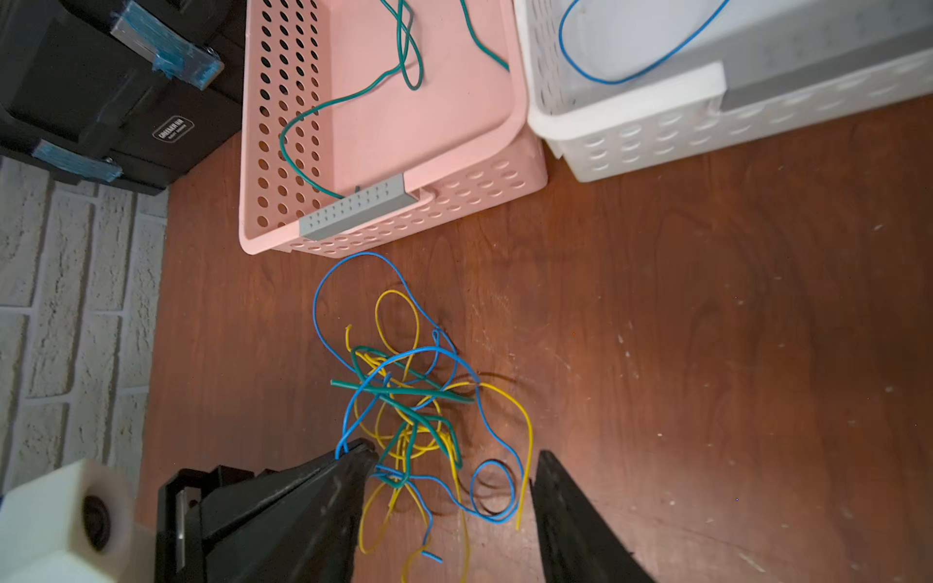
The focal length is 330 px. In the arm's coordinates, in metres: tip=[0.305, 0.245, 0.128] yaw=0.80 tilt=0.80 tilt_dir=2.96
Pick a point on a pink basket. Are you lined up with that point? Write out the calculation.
Pink basket: at (445, 134)
Going straight down, the gripper lands at: (549, 408)
Offset right in the image ≈ -0.069 m
Offset up in the image ≈ 0.185 m
Image right, in the arm's axes = (cos(yaw), sin(yaw)) = (cos(0.80), sin(0.80)) = (0.697, 0.717)
Image up, in the arm's axes = (-sin(yaw), cos(yaw)) = (-0.717, 0.697)
Move = offset right × image right + offset up × image up = -0.069 × (0.697, 0.717) + 0.185 × (-0.717, 0.697) = (-0.181, 0.079) m
Goal = tip + move = (0.305, 0.245) + (-0.181, 0.079) = (0.124, 0.324) m
Distance to move = √((-0.181)² + 0.079²) = 0.197 m
Lined up (within 0.02 m)? 0.197 ≥ 0.02, so no
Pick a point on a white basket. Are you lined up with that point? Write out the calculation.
White basket: at (646, 122)
Going straight down, the gripper lands at: (549, 408)
Offset right in the image ≈ 0.058 m
Offset up in the image ≈ 0.112 m
Image right, in the arm's axes = (cos(yaw), sin(yaw)) = (cos(0.80), sin(0.80)) = (0.697, 0.717)
Image up, in the arm's axes = (-sin(yaw), cos(yaw)) = (-0.717, 0.697)
Move = offset right × image right + offset up × image up = 0.058 × (0.697, 0.717) + 0.112 × (-0.717, 0.697) = (-0.040, 0.120) m
Goal = tip + move = (0.305, 0.245) + (-0.040, 0.120) = (0.265, 0.365) m
Distance to move = √((-0.040)² + 0.120²) = 0.126 m
Lined up (within 0.02 m)? 0.126 ≥ 0.02, so no
